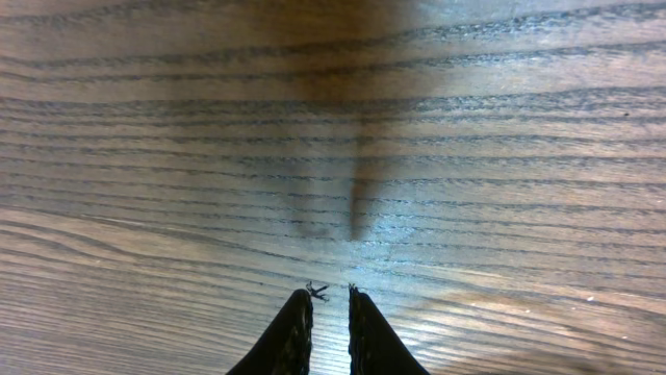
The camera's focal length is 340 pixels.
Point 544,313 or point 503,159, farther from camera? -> point 544,313
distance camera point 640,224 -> 9.5 cm
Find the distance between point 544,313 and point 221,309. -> 11.9 cm
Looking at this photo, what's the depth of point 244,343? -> 14.3 cm
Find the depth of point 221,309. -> 13.2 cm
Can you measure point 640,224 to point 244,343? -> 14.5 cm
